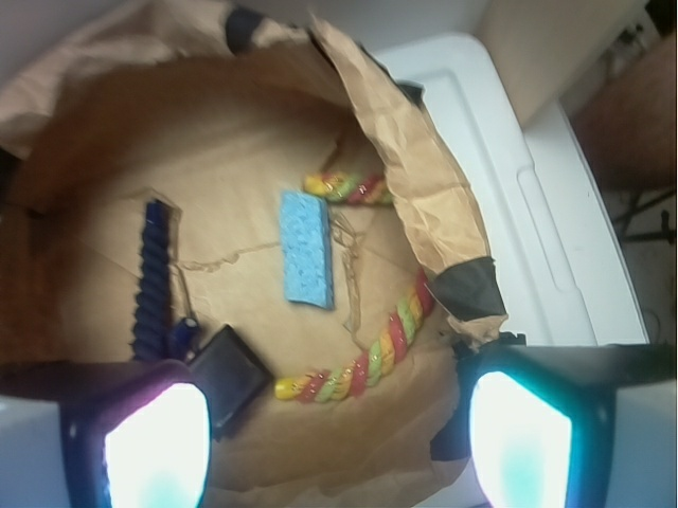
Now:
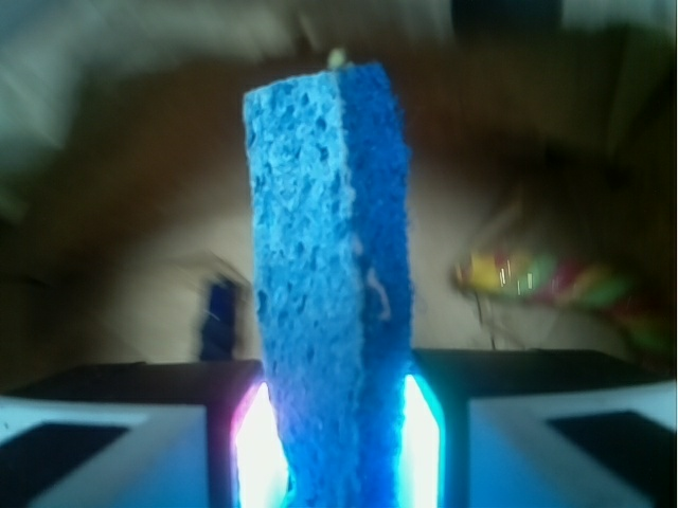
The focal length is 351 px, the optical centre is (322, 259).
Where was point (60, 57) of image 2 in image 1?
[50, 69]
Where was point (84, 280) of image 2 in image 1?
[64, 214]
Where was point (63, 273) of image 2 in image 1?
[49, 208]
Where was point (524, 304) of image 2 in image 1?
[351, 207]
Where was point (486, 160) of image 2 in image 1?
[326, 116]
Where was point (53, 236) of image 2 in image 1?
[44, 178]
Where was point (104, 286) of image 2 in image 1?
[78, 217]
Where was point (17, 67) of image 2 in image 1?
[27, 75]
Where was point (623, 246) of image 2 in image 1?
hidden
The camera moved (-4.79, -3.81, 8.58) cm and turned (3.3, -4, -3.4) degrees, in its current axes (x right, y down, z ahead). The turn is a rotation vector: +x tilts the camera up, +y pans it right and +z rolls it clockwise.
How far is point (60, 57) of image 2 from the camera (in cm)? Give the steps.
Same point in image 1: (50, 69)
Lens distortion: too large to triangulate
Depth by eye ≈ 8.0 cm
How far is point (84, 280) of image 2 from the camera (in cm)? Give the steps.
Same point in image 1: (64, 214)
Lens distortion: too large to triangulate
Depth by eye ≈ 16.3 cm
